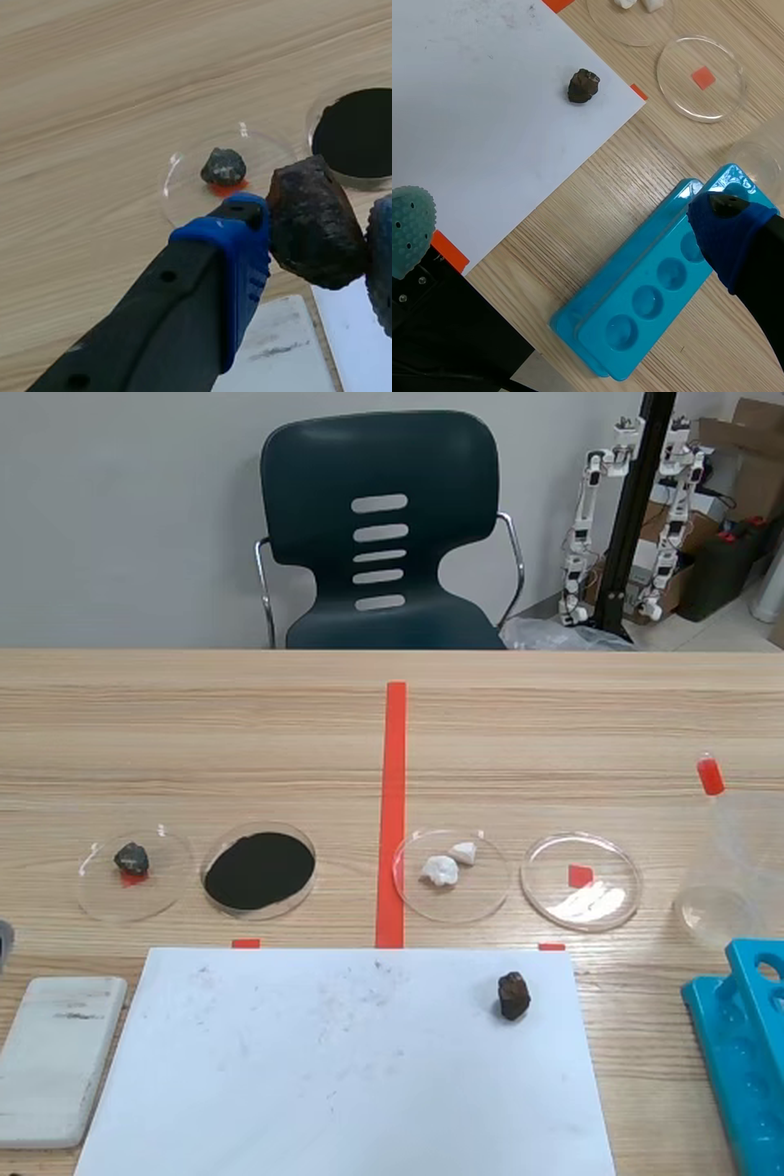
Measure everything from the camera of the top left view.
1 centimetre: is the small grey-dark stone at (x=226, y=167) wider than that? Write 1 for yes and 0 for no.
1
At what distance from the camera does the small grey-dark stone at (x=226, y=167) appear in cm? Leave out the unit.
34.3
